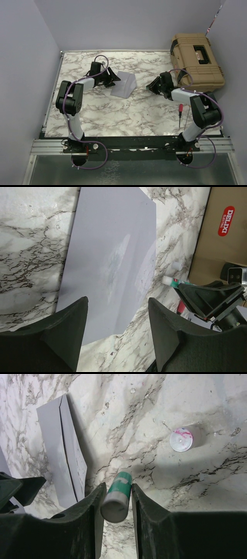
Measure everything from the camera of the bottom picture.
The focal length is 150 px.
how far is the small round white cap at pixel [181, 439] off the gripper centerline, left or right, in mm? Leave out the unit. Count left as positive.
-51

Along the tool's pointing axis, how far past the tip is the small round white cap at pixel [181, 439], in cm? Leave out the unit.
1.1

